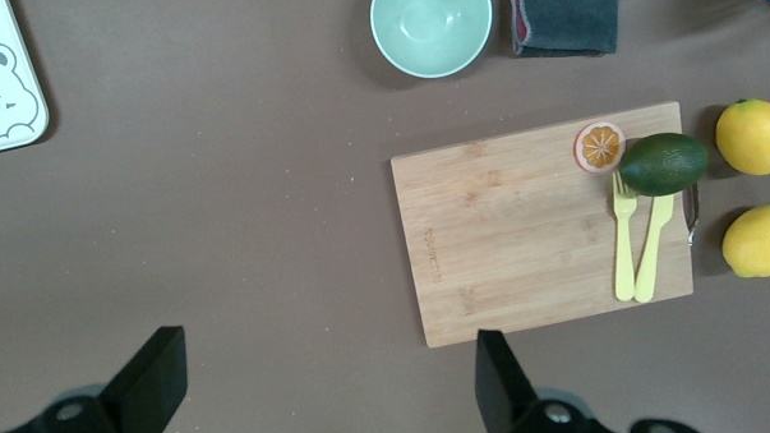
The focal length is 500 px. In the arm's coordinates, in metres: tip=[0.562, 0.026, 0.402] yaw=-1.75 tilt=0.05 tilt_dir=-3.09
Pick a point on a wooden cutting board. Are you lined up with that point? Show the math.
Wooden cutting board: at (508, 226)
Spot straight below the gripper: (351, 157)
Error right in the image ~ 0.179 m
Error up in the image ~ -0.082 m
Image right, in the arm's axes = (cos(yaw), sin(yaw)) = (cos(-1.75), sin(-1.75)) = (-0.178, -0.984)
Image up, in the arm's axes = (-sin(yaw), cos(yaw)) = (0.984, -0.178)
Move = error right * image right + error up * image up = 0.179 * (-0.178, -0.984) + (-0.082) * (0.984, -0.178) = (-0.113, -0.162) m
New position = tip + move = (0.562, 0.026) + (-0.113, -0.162) = (0.449, -0.136) m
Length of the move = sqrt((-0.113)**2 + (-0.162)**2) = 0.198 m
Lined up (within 0.02 m)? 0.198 >= 0.02, so no
